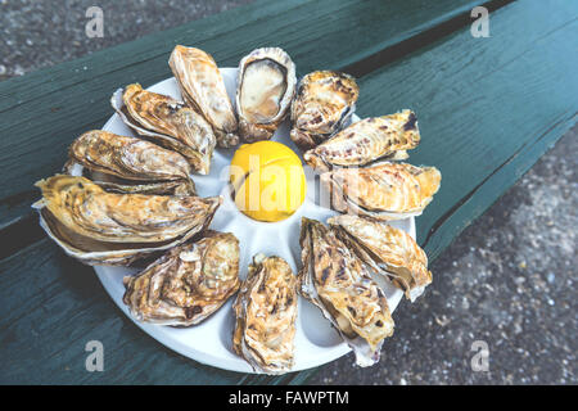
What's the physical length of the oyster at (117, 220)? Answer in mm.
129

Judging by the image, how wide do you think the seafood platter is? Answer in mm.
334

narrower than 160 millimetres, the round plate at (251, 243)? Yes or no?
No

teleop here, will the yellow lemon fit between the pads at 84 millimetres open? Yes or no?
Yes

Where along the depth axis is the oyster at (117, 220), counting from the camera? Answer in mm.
397

